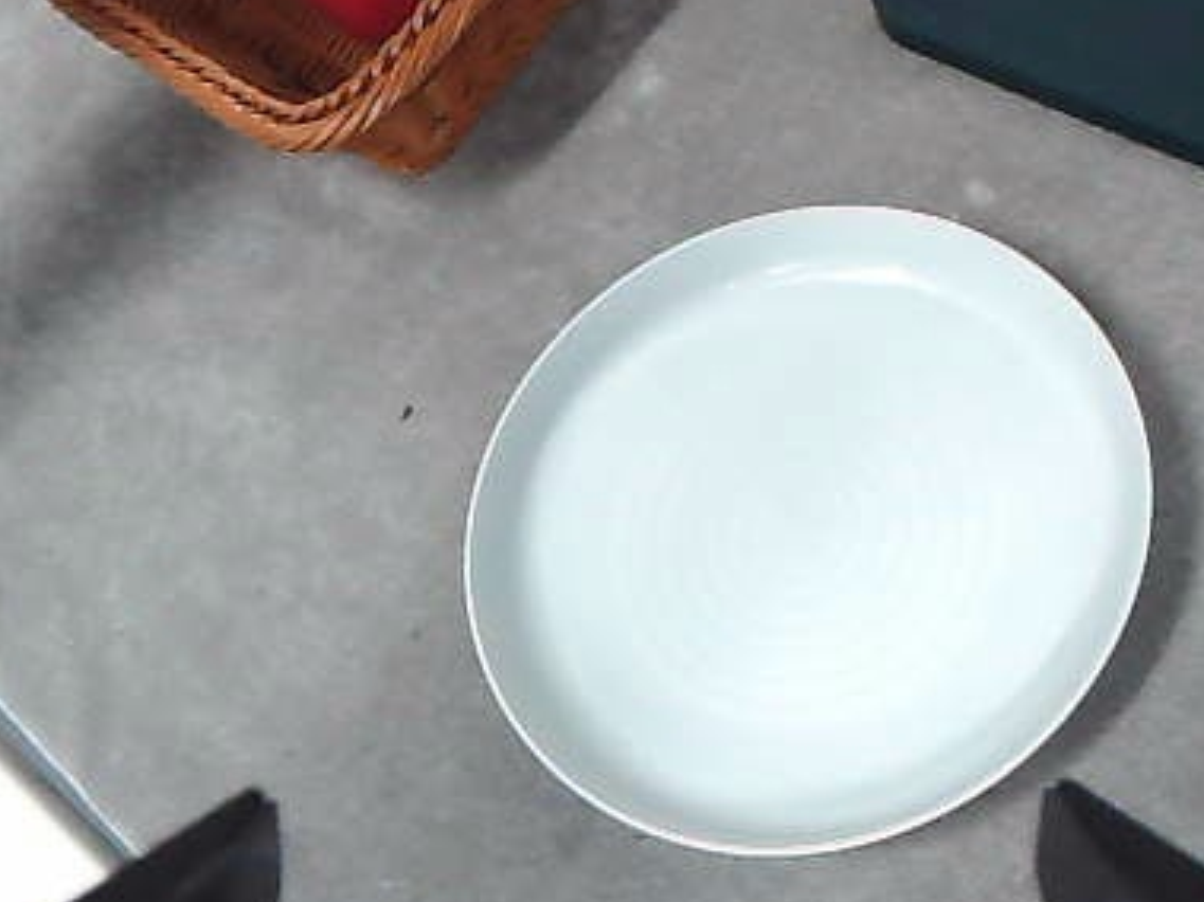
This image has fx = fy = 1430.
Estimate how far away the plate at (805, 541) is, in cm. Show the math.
True span ≈ 18.4 cm
Opposite edges: (477, 641), (1140, 420)
Apparent span = √((1140 - 477)² + (641 - 420)²) = 699 px
Distance = focal length · true span / apparent span = 1430 · 18.4 / 699 = 37.6 cm
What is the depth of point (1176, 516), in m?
0.360
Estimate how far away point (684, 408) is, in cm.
41.8
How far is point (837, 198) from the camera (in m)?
0.436
